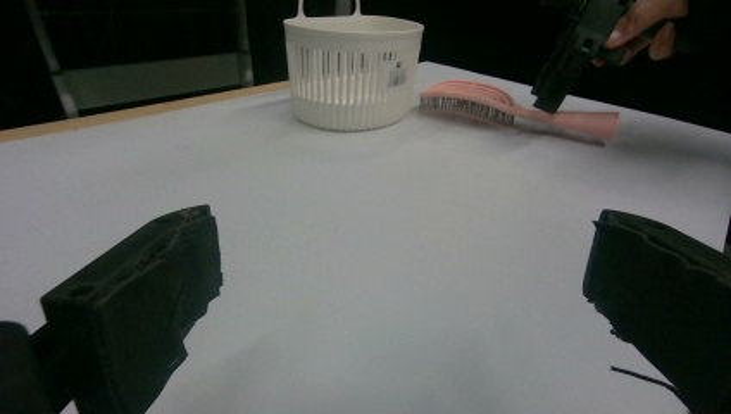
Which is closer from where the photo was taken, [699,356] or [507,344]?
[699,356]

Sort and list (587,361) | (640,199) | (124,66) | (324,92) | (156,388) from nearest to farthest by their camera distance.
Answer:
(156,388), (587,361), (640,199), (324,92), (124,66)

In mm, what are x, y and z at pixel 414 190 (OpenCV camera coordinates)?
(41, -14, 311)

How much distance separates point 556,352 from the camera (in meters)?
0.185

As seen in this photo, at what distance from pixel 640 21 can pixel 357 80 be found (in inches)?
10.55

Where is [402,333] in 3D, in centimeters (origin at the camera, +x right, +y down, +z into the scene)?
(1.9, 6.4, 18.9)

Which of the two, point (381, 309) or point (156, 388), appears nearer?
point (156, 388)

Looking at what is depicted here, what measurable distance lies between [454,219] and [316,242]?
104 millimetres

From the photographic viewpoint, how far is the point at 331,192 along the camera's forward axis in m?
0.302

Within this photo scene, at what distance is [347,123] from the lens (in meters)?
0.401

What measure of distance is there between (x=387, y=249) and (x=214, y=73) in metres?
1.859

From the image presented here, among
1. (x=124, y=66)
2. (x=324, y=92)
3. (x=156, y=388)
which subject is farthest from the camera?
(x=124, y=66)

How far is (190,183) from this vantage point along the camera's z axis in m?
0.301

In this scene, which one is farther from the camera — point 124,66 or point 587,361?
point 124,66

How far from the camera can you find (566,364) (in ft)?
0.590

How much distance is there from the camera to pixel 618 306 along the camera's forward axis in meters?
0.083

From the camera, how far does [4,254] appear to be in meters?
0.220

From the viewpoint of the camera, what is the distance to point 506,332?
7.63 inches

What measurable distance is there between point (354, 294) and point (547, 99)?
309 millimetres

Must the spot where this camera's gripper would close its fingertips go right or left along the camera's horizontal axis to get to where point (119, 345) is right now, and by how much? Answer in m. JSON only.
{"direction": "left", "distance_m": 0.048}

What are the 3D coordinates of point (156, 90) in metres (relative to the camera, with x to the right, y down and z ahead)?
(-0.942, -0.526, 1.671)

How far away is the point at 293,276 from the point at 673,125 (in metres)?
0.558

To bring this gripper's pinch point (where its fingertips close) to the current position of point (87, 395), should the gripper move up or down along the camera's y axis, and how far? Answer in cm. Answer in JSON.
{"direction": "down", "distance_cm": 2.2}

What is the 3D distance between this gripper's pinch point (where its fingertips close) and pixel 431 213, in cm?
17.6

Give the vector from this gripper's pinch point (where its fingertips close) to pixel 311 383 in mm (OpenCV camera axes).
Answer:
(-33, 70, 51)

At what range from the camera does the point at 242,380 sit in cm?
16.3

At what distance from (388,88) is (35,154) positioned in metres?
0.332
